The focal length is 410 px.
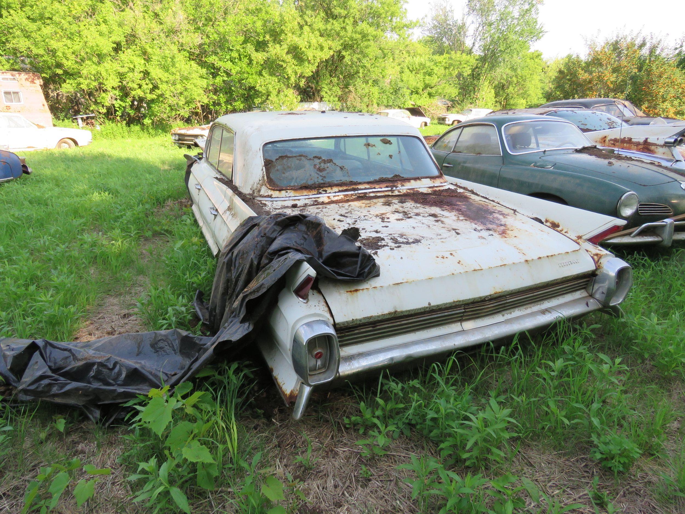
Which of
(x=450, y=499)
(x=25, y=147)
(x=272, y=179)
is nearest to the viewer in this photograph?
(x=450, y=499)

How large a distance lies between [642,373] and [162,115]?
1887 cm

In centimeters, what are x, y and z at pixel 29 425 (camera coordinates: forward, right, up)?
(212, -161, -86)

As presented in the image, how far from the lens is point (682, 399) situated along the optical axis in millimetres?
2465

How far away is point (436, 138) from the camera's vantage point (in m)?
7.90

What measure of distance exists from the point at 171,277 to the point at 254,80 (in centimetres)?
1692

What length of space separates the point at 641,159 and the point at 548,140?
1.04 metres

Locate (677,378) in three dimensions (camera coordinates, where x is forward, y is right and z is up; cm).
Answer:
(262, 213, -77)

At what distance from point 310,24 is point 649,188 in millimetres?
18141

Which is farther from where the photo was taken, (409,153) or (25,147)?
(25,147)

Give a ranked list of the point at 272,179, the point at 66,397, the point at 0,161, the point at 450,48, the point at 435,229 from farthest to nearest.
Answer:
the point at 450,48, the point at 0,161, the point at 272,179, the point at 435,229, the point at 66,397

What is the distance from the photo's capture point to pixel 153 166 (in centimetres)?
963

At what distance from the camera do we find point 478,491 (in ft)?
5.90

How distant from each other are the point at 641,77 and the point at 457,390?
19.8 metres

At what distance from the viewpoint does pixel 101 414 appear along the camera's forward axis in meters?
2.18

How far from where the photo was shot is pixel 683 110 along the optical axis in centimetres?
1594

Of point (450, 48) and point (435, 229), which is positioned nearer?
point (435, 229)

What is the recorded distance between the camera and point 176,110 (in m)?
17.4

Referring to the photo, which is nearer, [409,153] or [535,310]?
[535,310]

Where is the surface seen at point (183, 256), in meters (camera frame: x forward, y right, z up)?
(3.91, -1.51, 0.01)

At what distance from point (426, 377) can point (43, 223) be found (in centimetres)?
511

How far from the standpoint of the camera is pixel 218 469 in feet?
6.08

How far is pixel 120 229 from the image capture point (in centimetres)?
505
